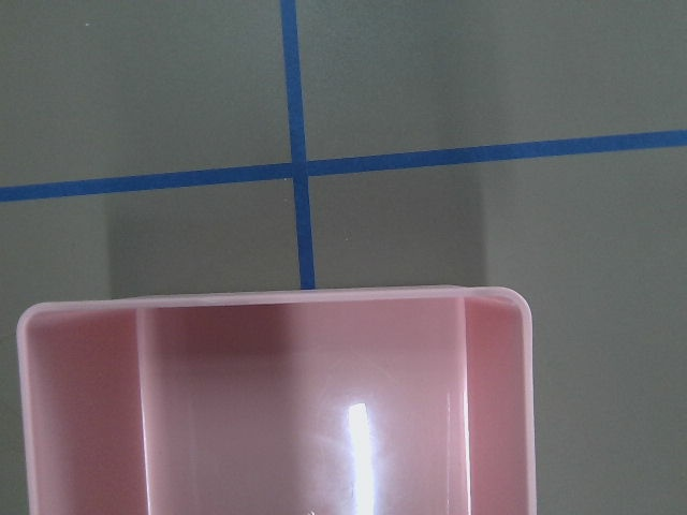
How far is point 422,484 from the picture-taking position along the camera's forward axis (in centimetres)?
33.9

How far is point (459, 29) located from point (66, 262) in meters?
0.31

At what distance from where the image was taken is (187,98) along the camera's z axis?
1.105 ft

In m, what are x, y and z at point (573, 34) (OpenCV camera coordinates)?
(0.149, -0.144, 0.323)

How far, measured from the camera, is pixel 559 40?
0.32 metres

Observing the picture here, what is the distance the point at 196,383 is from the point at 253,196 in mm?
135

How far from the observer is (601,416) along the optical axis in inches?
13.17

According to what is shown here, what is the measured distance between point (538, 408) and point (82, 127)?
0.37 meters

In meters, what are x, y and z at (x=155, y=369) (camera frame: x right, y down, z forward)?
(-0.131, 0.079, 0.344)

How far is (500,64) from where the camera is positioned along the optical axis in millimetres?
326

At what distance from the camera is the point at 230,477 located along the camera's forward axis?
1.134ft

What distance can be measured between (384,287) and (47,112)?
0.859 feet

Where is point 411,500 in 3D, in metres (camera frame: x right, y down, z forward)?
(0.046, 0.168, 0.340)

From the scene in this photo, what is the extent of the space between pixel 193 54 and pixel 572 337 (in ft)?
1.04

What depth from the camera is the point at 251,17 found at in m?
0.33

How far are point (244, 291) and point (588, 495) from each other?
273mm

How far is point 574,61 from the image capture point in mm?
323

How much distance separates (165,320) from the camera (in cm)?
34.2
